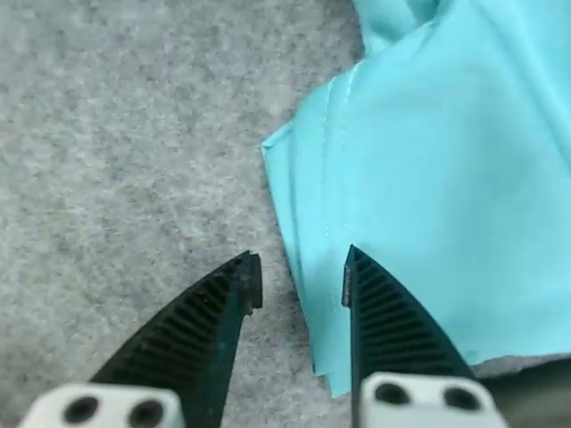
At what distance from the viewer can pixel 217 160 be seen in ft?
0.430

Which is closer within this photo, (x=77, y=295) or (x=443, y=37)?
(x=443, y=37)

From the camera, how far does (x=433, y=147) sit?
0.133m

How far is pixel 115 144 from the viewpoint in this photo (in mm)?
127

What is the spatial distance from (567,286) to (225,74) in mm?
150

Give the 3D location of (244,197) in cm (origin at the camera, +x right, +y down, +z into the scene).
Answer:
(-1.3, -0.4, 13.7)

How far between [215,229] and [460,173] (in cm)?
8.6

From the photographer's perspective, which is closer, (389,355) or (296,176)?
(389,355)

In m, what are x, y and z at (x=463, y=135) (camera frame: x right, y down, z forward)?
(0.059, -0.024, 0.132)

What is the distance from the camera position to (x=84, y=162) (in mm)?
129

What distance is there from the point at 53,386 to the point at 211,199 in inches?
4.23

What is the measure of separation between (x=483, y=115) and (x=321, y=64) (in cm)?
5.4

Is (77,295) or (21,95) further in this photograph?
(77,295)

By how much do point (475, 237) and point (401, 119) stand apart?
54 mm

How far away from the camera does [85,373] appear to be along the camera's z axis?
16.5cm

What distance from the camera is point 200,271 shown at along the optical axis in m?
0.149

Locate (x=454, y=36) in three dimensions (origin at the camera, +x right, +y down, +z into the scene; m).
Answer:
(0.050, -0.050, 0.117)

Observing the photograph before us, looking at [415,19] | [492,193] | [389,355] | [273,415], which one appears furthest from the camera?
[273,415]

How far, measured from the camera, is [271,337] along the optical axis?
0.540ft

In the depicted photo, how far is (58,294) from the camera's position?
14.9cm

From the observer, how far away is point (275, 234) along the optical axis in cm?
14.4

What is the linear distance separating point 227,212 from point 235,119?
3.2 centimetres

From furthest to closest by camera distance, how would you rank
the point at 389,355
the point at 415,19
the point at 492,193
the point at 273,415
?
1. the point at 273,415
2. the point at 492,193
3. the point at 415,19
4. the point at 389,355
